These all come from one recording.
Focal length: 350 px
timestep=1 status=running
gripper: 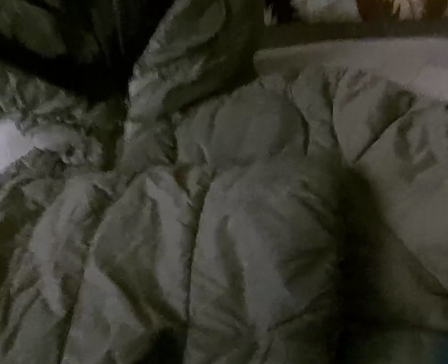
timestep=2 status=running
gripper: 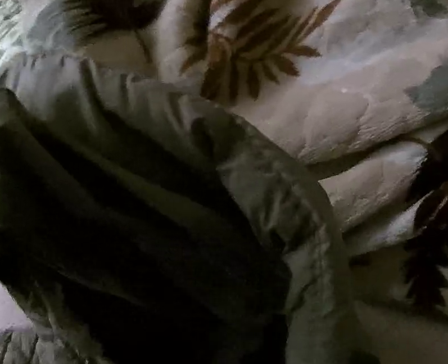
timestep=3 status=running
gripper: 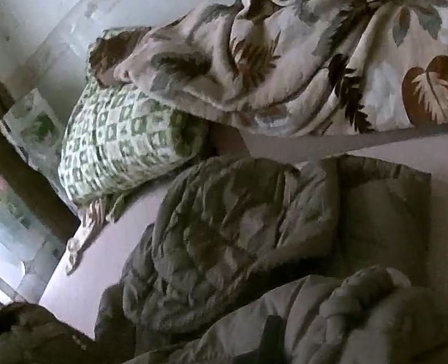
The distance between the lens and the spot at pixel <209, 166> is 0.441 m.
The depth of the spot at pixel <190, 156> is 0.688 m.
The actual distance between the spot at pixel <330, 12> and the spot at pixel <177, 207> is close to 0.423 m.
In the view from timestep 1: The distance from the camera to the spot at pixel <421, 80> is 0.279 m.
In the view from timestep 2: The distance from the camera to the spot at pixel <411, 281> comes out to 0.219 m.
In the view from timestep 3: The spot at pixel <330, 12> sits 0.544 m from the camera.
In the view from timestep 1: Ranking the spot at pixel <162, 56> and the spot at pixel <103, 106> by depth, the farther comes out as the spot at pixel <103, 106>.
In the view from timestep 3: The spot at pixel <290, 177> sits 0.415 m from the camera.
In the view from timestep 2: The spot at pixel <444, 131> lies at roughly 0.180 m from the camera.
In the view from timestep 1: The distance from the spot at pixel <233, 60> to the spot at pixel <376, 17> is 0.162 m.
